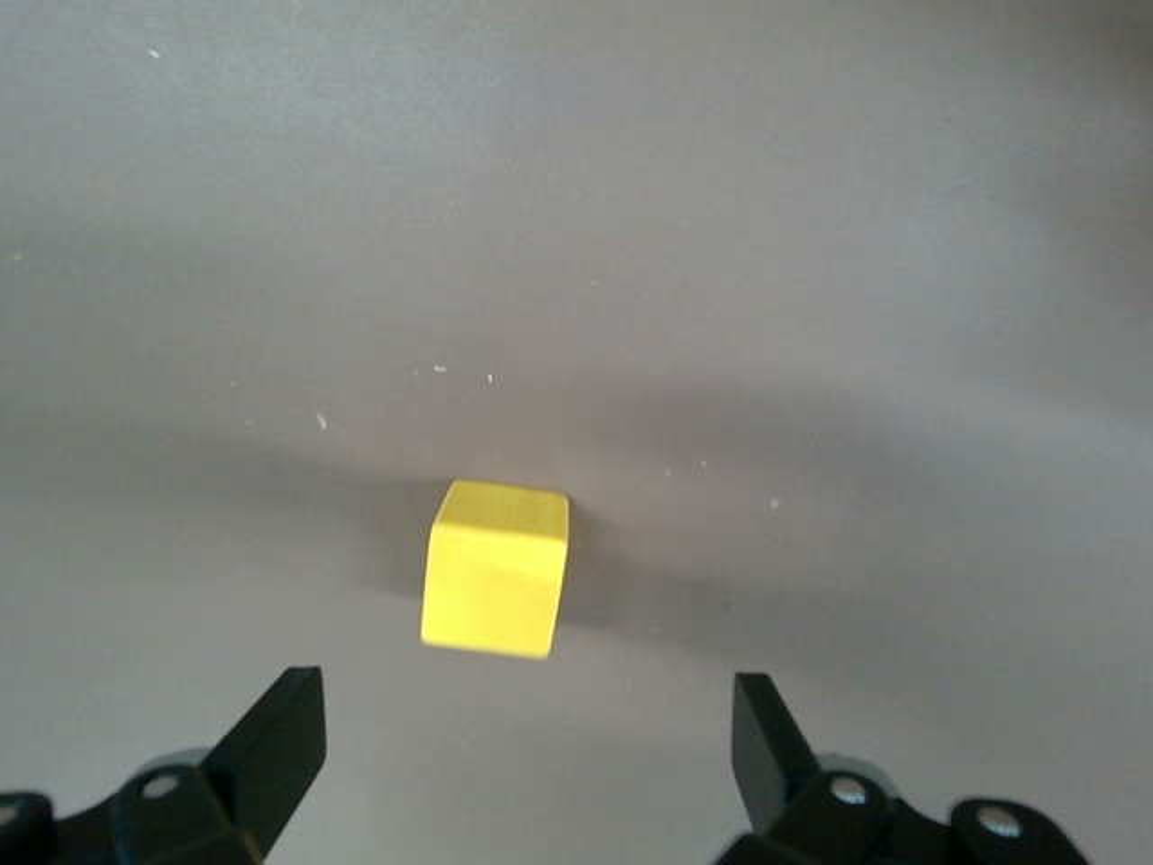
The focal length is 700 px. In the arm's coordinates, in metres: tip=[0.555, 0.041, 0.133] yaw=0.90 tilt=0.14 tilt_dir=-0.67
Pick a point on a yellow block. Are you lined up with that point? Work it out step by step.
Yellow block: at (498, 541)
Where the gripper would land: (548, 535)
Offset right in the image ≈ -0.018 m
Offset up in the image ≈ 0.000 m
Image right, in the arm's axes = (cos(yaw), sin(yaw)) = (cos(0.90), sin(0.90)) = (0.622, 0.783)
Image up, in the arm's axes = (-sin(yaw), cos(yaw)) = (-0.783, 0.622)
Move = offset right × image right + offset up × image up = -0.018 × (0.622, 0.783) + 0.000 × (-0.783, 0.622) = (-0.011, -0.014) m
Goal = tip + move = (0.555, 0.041) + (-0.011, -0.014) = (0.544, 0.027) m
Length of the move = √((-0.011)² + (-0.014)²) = 0.018 m
Lined up (within 0.02 m)? 0.018 < 0.02, so yes
